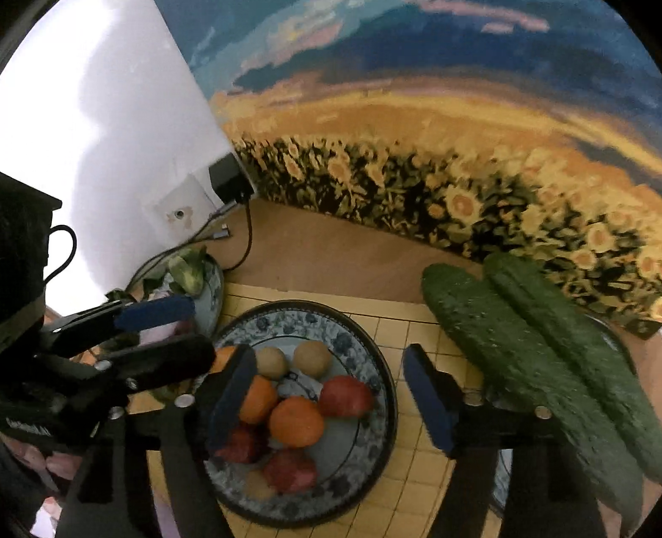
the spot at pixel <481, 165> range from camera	0.131 m.
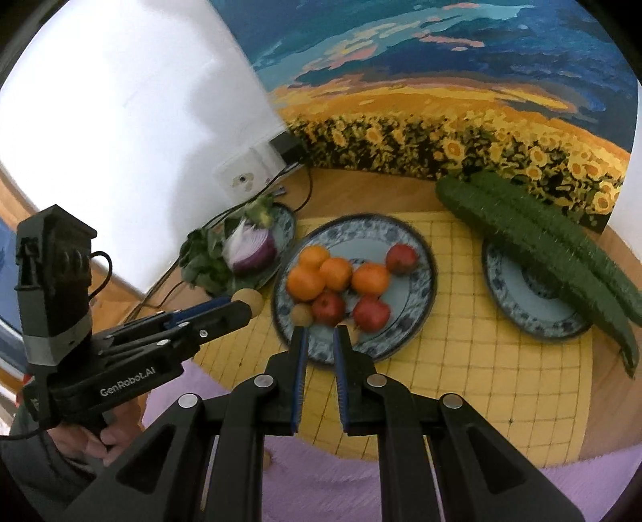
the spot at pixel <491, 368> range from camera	0.156 m.
